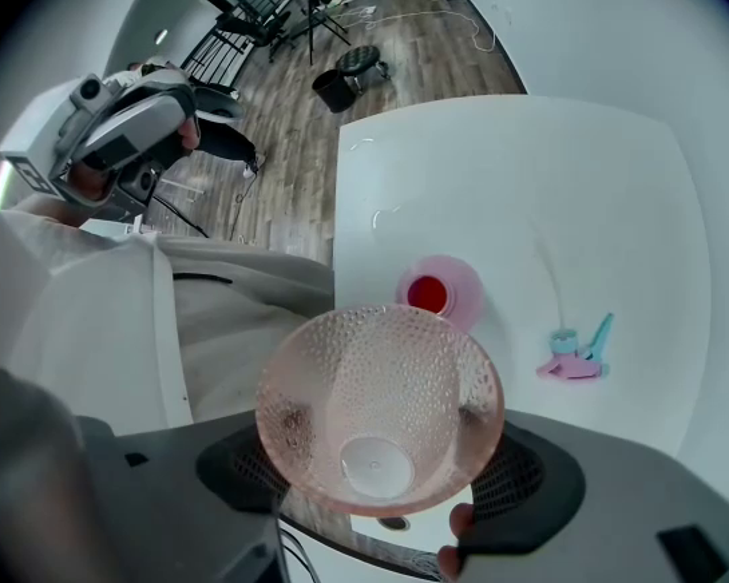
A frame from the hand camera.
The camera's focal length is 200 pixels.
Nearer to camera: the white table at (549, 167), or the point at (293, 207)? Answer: the white table at (549, 167)
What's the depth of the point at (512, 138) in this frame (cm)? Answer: 20.1 cm
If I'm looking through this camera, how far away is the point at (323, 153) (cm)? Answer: 136.1 cm
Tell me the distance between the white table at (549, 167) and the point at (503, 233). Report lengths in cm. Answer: 11.8 cm
